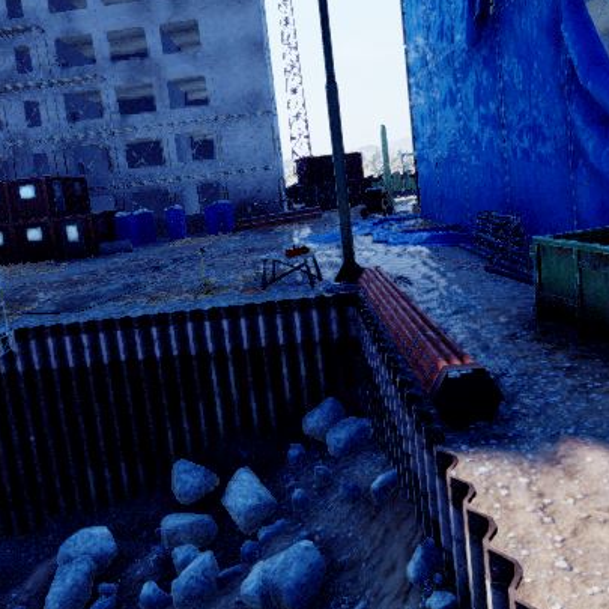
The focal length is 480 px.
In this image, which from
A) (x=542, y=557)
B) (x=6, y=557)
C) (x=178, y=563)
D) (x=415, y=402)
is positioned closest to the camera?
(x=542, y=557)

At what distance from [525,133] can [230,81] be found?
25012mm

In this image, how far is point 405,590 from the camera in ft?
22.9

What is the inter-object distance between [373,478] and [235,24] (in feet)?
109

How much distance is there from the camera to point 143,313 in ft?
45.0

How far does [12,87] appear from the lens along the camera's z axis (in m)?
32.2

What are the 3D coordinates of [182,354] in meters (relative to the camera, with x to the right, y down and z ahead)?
(-3.50, 1.31, 13.79)

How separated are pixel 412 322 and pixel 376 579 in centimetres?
383

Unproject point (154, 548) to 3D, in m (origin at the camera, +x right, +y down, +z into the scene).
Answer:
(-3.63, 5.66, 12.23)

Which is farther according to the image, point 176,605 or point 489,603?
point 176,605

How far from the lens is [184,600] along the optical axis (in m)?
9.89

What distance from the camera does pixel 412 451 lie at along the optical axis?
7.62 meters

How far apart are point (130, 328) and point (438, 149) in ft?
57.4

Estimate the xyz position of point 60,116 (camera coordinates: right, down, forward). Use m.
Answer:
(-18.54, -14.28, 33.74)

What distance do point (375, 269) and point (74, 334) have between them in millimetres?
8602

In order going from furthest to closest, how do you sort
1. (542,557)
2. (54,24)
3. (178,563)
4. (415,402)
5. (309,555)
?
(54,24)
(178,563)
(309,555)
(415,402)
(542,557)

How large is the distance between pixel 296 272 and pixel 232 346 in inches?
172

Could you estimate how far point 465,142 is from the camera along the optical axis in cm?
1983

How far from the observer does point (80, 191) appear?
3220cm

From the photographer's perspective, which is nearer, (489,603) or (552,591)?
(552,591)

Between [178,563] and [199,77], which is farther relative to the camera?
[199,77]

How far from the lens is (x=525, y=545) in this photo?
459cm

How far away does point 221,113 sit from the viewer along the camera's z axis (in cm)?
3403
